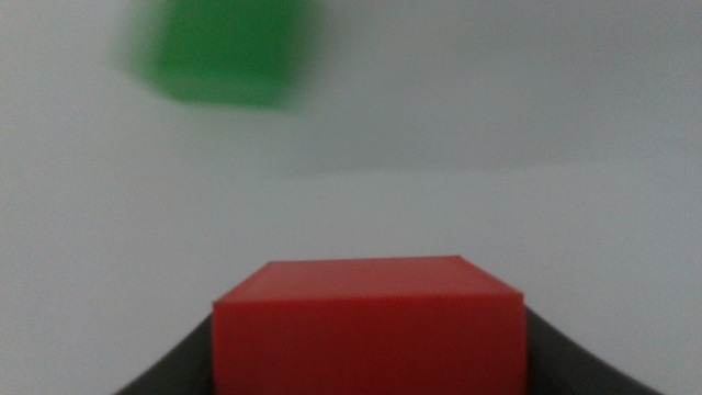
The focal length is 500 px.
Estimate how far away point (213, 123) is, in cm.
21.2
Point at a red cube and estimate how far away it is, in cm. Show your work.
Position in the image: (386, 325)
Endpoints: (213, 325), (524, 325)
Size in the image = 524 - 213 = 311 px
Actual size ~ 5.9 cm
Distance from the camera = focal length * actual size / size in the image = 500 * 5.9 / 311 = 9.5 cm
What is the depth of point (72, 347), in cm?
20.6
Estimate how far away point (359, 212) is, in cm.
21.3
